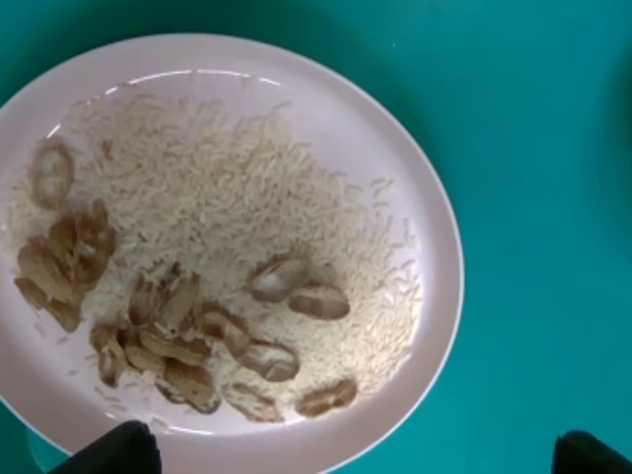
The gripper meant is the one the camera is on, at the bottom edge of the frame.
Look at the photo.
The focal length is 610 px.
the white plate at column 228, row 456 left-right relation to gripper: left
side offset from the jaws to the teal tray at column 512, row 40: right 2.2 inches
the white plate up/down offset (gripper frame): down 5.0 inches
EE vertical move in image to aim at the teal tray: up
